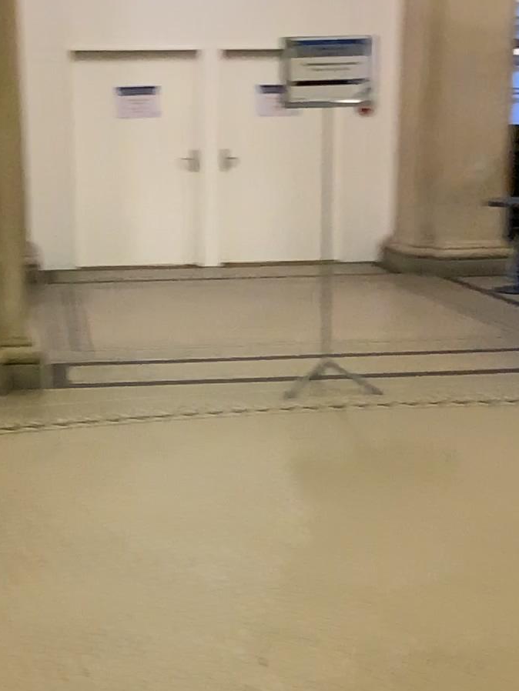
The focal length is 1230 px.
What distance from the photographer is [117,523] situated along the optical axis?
164 inches

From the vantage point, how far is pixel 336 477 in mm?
4650

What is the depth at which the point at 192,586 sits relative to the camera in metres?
3.60

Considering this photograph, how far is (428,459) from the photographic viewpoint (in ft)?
16.0

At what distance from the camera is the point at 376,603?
137 inches

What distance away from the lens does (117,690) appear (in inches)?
115
